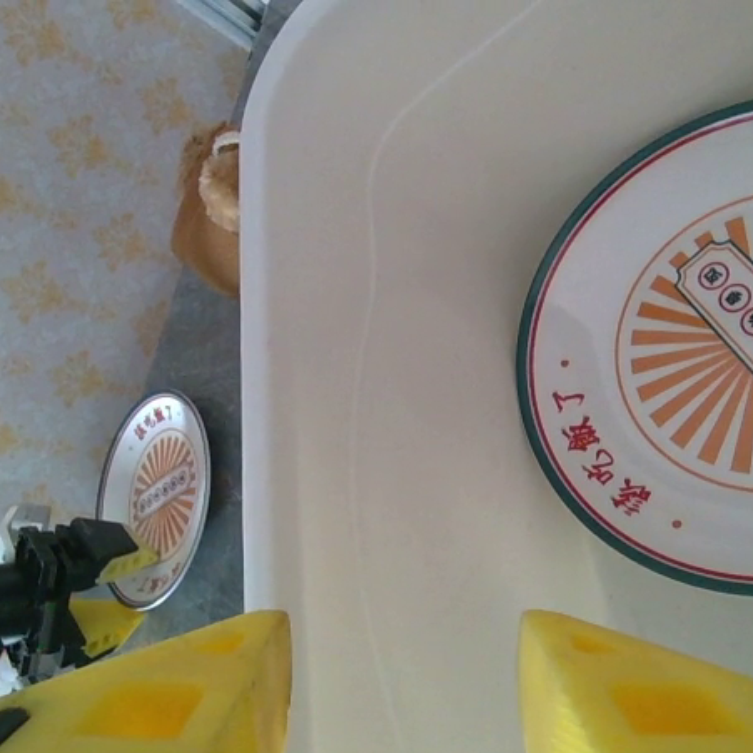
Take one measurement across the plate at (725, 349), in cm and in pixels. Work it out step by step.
Physical size ≈ 17.6 cm
Edges: (724, 109), (724, 590)
Size in pixels = 590 - 109 = 481 px
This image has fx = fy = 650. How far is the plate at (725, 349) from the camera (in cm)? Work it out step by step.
Distance from the camera = focal length × physical size / size in pixels = 650 × 17.6 / 481 = 23.8 cm
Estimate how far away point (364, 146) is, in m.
0.242
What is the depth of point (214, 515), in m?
0.500
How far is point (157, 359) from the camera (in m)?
0.609
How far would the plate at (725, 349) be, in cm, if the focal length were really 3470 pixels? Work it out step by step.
Distance from the camera = focal length × physical size / size in pixels = 3470 × 17.6 / 481 = 127.0 cm
